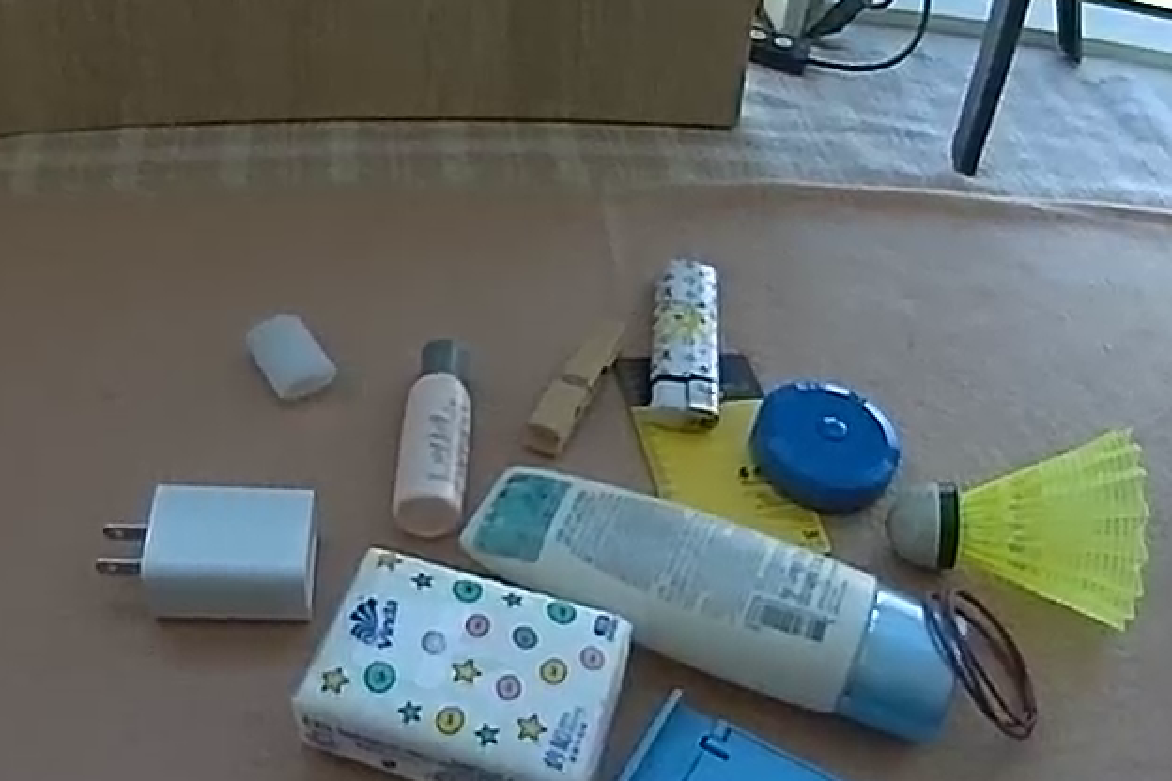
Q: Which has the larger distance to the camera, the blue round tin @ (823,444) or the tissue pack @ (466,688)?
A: The blue round tin
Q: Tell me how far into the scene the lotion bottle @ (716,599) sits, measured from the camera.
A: 30.6 cm
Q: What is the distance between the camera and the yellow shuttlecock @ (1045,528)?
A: 31.9 cm
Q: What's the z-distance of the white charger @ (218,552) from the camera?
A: 31.0 cm
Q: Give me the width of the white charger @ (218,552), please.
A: 3.9 cm
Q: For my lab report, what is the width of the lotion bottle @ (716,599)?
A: 4.3 cm
